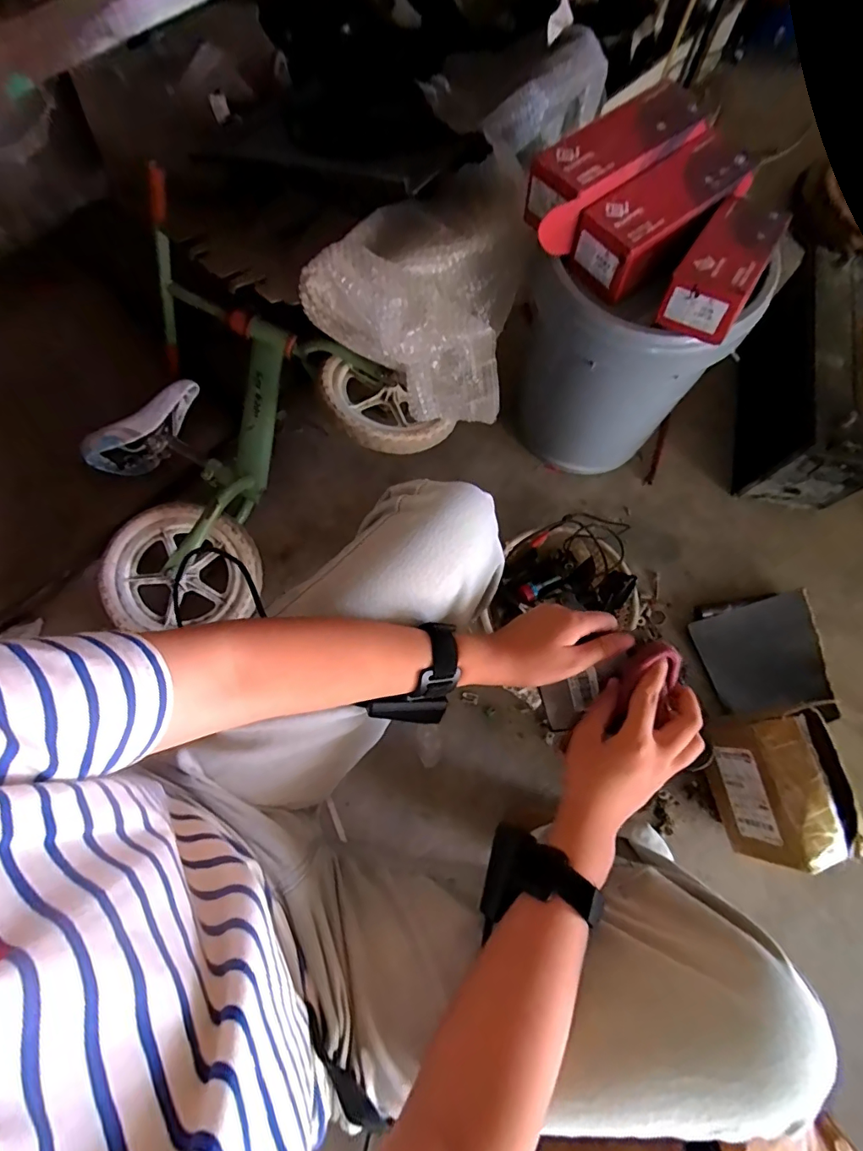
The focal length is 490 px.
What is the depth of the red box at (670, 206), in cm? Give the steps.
Endpoints: (578, 279), (722, 139)
Physical size ≈ 25.8 cm
Size in the image = √((722 − 578)² + (279 − 139)²) = 201 px
Depth = focal length × physical size / size in the image = 490 × 25.8 / 201 = 62.9 cm
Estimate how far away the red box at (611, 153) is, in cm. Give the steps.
Endpoints: (524, 210), (700, 109)
Physical size ≈ 26.0 cm
Size in the image = √((700 − 524)² + (210 − 109)²) = 203 px
Depth = focal length × physical size / size in the image = 490 × 26.0 / 203 = 62.8 cm
